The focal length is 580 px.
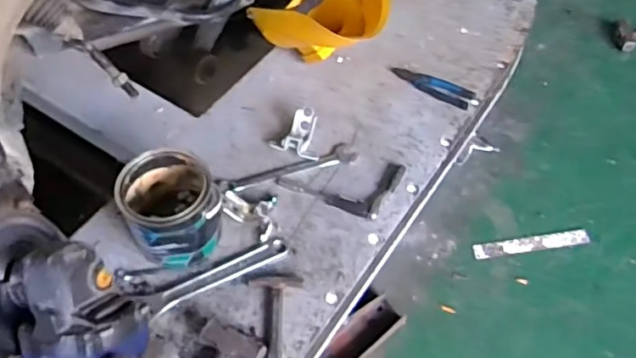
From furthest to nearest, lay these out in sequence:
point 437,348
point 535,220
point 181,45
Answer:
point 181,45 → point 535,220 → point 437,348

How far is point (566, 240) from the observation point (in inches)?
67.80

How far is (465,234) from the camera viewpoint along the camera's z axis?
5.692ft

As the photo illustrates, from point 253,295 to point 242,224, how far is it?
0.485 feet

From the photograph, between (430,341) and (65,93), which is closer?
(65,93)

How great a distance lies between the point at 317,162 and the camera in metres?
1.227

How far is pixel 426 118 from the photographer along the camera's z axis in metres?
1.298

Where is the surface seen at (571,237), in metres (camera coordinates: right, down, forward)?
(0.778, 0.179, 1.727)

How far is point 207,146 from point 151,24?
34.18 inches

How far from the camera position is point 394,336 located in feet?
5.040

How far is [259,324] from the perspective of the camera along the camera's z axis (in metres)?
1.008

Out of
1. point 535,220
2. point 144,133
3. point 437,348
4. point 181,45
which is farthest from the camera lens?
point 181,45

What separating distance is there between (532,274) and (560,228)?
0.193m

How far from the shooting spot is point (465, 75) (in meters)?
1.377

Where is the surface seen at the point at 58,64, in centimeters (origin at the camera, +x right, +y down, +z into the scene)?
(-59.5, -26.3, 137.4)

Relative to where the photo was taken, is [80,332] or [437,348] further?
[437,348]

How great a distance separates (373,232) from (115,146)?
1.950 feet

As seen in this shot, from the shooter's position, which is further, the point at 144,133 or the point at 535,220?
the point at 535,220

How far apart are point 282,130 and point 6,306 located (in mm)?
876

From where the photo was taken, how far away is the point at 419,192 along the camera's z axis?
1.195m

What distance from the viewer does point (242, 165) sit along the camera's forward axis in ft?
3.999

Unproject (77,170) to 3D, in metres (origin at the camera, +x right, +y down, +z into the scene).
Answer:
(-0.754, -0.026, 1.872)

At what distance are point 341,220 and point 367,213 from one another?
54 millimetres
